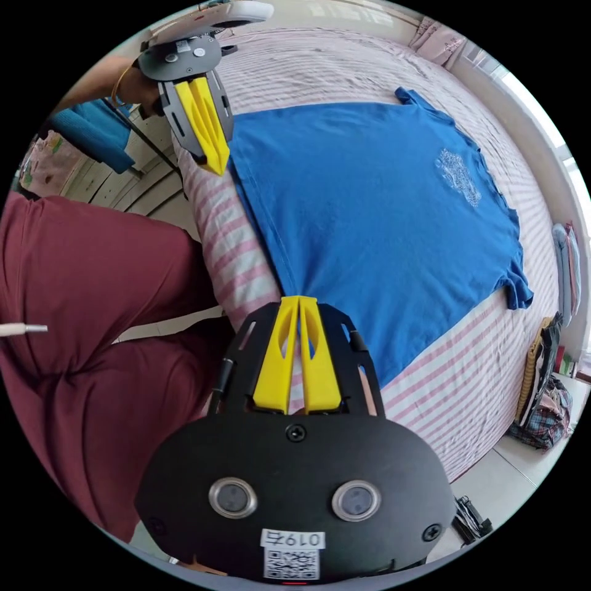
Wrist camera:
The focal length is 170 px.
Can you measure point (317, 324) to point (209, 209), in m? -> Estimated: 0.209 metres.
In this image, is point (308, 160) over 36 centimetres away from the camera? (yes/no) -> No.
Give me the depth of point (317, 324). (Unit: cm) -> 9.4 centimetres or so.
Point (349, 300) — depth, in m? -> It's roughly 0.188 metres from the lens.
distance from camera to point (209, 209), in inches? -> Maybe 7.6 inches.
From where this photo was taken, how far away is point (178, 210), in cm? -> 70.8 centimetres or so.
